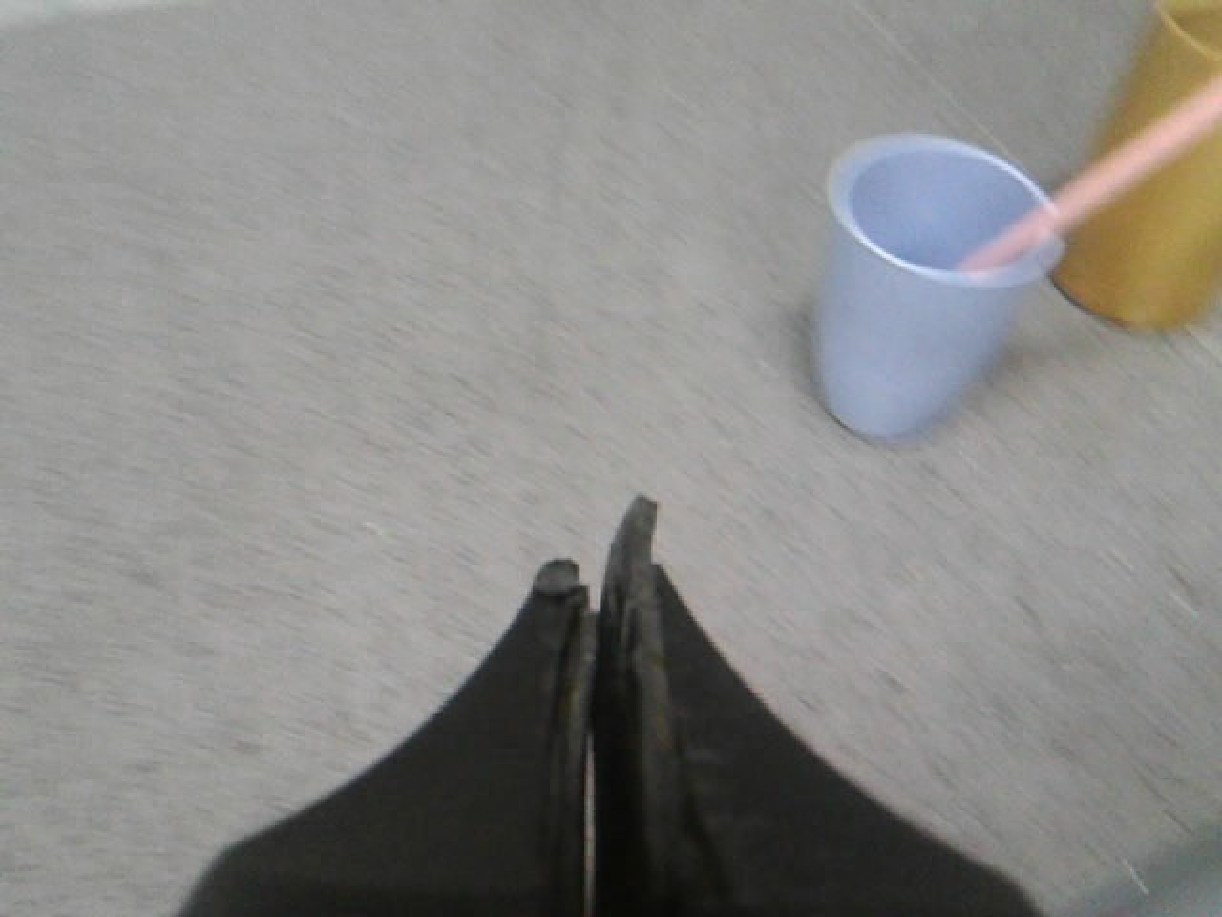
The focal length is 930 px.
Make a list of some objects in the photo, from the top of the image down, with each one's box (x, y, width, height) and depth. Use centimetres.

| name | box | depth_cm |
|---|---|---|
| yellow cup | [1052, 0, 170, 327] | 42.6 |
| pink stick | [959, 75, 263, 196] | 30.2 |
| light blue cup | [813, 134, 251, 305] | 34.6 |

